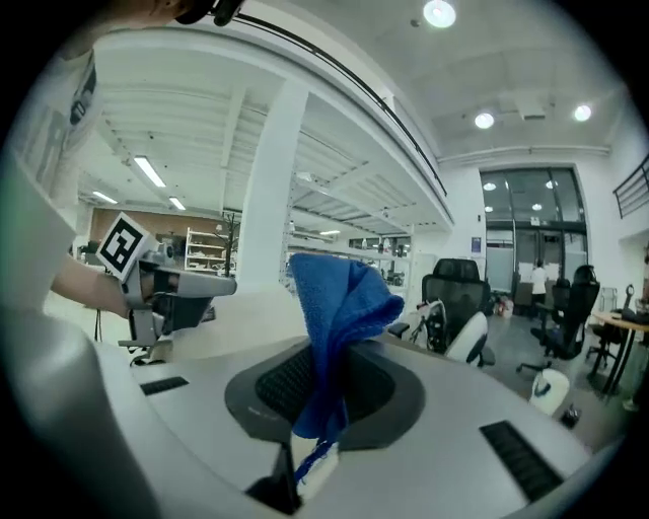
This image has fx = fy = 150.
- camera to the spot at pixel <276, 126> distance pls
In centimetres, please.
- 75.0 cm
- Okay, the cloth @ <341, 304> versus the spot at pixel <213, 280>: which one's closer to the camera?
- the cloth @ <341, 304>
- If I'm looking through this camera, how far away is the spot at pixel <287, 319> (centimetres)?
- 28.8 cm
- How far from the camera would you say the spot at pixel <197, 314> is (centimetres)?
- 18.1 cm
- From where the camera is, is the spot at pixel <376, 131> the more distant one compared to the spot at pixel <297, 317>? Answer yes or no.
- yes
- Could you estimate how far the spot at pixel <390, 207> is from the camera (centimetres)?
- 376.0 cm
